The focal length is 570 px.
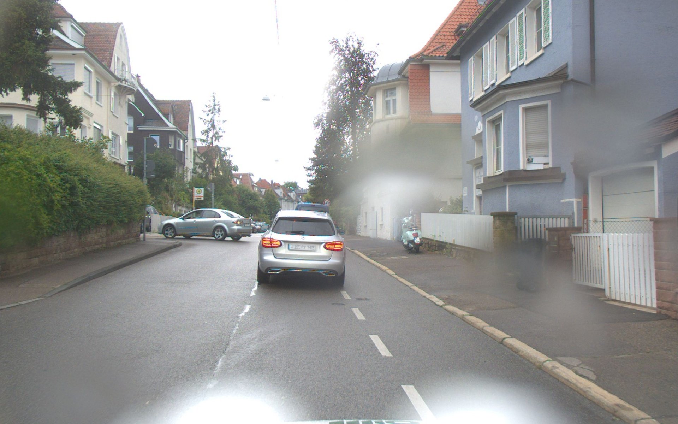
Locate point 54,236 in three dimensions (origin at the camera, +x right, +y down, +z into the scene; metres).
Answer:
(-6.85, 0.62, 13.45)

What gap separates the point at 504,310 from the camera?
8.63 m

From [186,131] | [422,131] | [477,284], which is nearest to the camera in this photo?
[477,284]

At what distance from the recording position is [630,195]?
41.6 ft

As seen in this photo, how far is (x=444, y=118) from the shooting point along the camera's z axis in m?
28.7

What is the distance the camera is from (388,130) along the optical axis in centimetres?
3199

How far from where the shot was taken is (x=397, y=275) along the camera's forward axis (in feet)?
45.2

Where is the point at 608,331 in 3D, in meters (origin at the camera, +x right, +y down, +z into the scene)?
(3.16, 1.40, 6.82)

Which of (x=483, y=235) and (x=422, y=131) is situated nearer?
(x=483, y=235)

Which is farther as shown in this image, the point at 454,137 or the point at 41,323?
the point at 454,137

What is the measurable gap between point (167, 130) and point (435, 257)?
54881mm

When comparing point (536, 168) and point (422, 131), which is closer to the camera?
point (536, 168)

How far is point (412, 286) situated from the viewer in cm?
1184

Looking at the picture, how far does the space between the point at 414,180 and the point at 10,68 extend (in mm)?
18226

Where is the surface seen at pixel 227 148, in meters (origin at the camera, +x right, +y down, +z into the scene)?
(-15.12, -7.43, 73.96)

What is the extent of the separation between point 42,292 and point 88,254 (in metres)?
5.70

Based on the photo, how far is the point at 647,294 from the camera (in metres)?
8.34

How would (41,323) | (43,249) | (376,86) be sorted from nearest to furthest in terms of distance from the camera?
(41,323), (43,249), (376,86)

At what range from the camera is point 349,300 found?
9904mm

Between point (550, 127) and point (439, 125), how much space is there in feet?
44.7

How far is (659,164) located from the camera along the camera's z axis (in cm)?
1126

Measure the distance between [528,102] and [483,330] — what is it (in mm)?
9362

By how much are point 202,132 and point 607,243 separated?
2722 inches
